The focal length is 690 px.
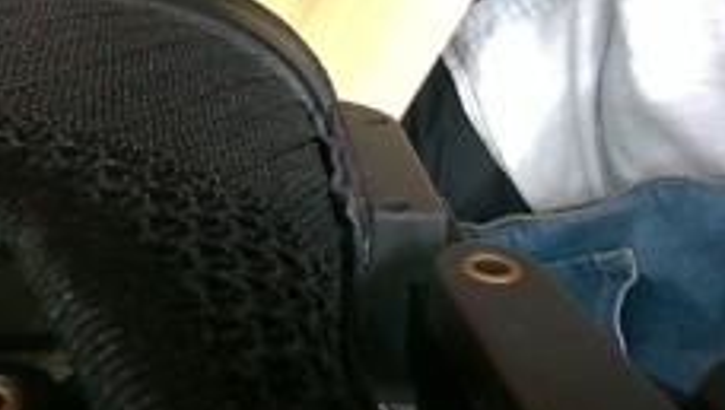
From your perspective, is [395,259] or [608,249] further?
[608,249]

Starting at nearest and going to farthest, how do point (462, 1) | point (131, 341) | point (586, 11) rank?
point (131, 341) < point (462, 1) < point (586, 11)

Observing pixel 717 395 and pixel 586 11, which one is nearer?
pixel 717 395

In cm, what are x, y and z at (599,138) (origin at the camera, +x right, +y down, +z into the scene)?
(15.8, -4.6, 49.1)

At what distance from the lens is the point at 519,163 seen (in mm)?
522

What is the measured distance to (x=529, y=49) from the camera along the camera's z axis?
51.2 cm

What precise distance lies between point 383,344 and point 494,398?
2.5 cm

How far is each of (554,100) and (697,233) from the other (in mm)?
140

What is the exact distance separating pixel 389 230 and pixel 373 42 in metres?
0.371

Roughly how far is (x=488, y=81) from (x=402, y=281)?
44.8 centimetres

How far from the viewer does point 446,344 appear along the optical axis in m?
0.079

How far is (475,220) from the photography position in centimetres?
54.6

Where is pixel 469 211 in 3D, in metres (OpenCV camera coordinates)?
(0.079, 0.004, 0.545)

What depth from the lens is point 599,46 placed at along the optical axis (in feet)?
1.582

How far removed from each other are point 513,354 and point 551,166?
18.25 inches

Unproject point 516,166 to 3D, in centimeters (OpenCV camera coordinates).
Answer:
(11.0, -2.8, 52.2)

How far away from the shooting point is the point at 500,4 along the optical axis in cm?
51.3

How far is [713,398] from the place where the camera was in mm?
68

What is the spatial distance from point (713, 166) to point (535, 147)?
0.115 m

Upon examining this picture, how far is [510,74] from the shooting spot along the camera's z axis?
0.515 m

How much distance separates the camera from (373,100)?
1.477ft

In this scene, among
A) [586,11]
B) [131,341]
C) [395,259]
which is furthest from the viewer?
[586,11]

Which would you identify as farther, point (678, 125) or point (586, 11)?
point (586, 11)
